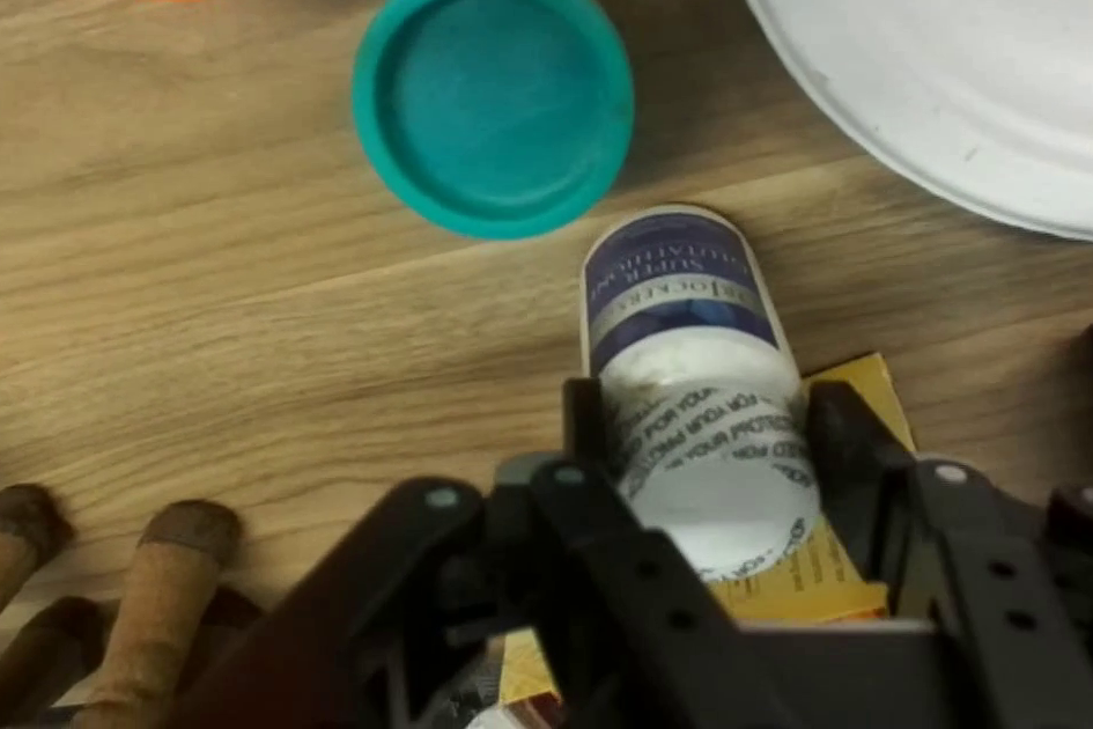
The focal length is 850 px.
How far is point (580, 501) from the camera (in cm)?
11.8
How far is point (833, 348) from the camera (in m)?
0.234
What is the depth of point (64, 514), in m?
0.305
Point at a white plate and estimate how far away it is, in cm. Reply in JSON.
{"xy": [910, 35], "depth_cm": 18.1}
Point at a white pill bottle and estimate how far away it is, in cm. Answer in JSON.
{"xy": [685, 294], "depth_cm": 17.7}
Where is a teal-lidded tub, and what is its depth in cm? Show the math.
Location: (494, 97)
Edge pixels: (351, 98), (635, 98)
Apparent span = 635 - 351 = 284 px
Physical span ≈ 5.0 cm
Distance = focal length · physical span / apparent span = 850 · 5.0 / 284 = 15.0 cm
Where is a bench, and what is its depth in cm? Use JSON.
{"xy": [216, 347], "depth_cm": 25.7}
